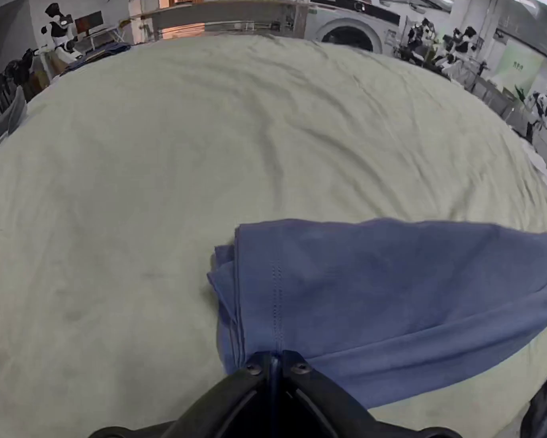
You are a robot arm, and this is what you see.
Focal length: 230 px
In the actual world, the spot at pixel (159, 144) is how far from the spot at pixel (430, 118) in inches? Round it. Just the number.
Answer: 17
Is the spot at pixel (159, 144) nearer than 10 inches to the camera or not? (yes/no)
Answer: Yes.
As seen in the photo, which lies farther from the camera: the spot at pixel (385, 129) or the spot at pixel (179, 120)?
Answer: spot at pixel (385, 129)
Distance of the spot at pixel (430, 118) from the lens in inches? Round it. Just the number.
Answer: 13
Along the viewing direction, how far away is the spot at pixel (197, 131) in inches? Round it. Just the number.
Answer: 8
